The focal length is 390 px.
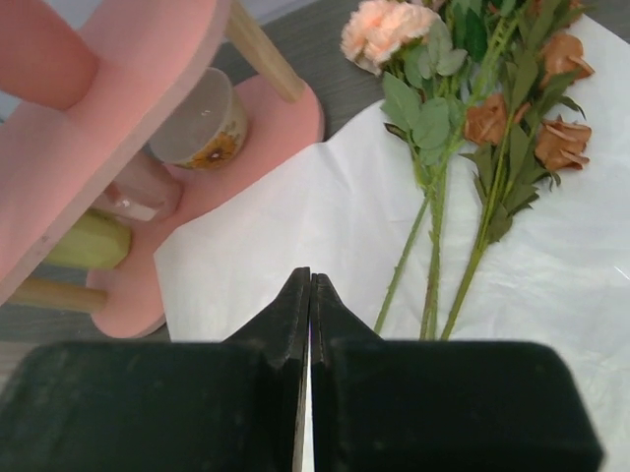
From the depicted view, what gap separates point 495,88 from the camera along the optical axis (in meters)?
0.337

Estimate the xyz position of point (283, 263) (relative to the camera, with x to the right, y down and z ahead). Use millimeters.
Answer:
(-33, 28, 391)

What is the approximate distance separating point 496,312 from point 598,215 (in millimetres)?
105

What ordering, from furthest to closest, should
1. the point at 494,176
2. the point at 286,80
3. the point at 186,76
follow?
the point at 286,80 → the point at 494,176 → the point at 186,76

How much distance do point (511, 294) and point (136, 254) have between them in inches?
16.42

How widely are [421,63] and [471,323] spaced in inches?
9.34

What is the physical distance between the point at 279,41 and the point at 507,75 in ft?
1.031

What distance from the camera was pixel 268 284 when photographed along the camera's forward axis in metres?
0.391

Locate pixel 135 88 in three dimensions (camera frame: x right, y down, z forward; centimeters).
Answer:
(-13.4, -10.9, 28.3)

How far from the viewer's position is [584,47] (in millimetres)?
325

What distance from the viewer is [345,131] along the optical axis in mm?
407

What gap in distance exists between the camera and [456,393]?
31 mm

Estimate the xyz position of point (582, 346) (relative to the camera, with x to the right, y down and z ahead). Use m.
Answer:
(0.190, 0.079, 0.272)

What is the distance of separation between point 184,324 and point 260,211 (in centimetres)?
14.5

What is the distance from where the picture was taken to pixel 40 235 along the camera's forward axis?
0.940ft

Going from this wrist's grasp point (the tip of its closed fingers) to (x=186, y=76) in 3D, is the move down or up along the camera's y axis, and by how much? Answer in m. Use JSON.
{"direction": "up", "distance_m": 0.129}

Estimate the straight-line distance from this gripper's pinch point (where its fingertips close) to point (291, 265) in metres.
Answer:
0.240

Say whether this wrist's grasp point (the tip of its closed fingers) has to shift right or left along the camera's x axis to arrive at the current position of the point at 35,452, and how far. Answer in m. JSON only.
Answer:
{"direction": "left", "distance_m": 0.018}

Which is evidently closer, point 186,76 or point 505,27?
point 186,76

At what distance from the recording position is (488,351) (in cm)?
3.4

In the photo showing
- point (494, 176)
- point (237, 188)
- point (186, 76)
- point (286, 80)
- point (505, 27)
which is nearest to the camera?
point (186, 76)

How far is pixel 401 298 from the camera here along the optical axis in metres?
0.340

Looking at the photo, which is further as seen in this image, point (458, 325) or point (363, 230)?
point (363, 230)

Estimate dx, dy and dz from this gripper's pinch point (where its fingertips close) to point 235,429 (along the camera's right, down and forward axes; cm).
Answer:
(-0.4, -0.1, -11.5)

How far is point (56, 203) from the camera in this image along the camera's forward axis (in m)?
0.288

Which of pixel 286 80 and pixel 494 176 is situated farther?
pixel 286 80

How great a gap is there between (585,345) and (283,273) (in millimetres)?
257
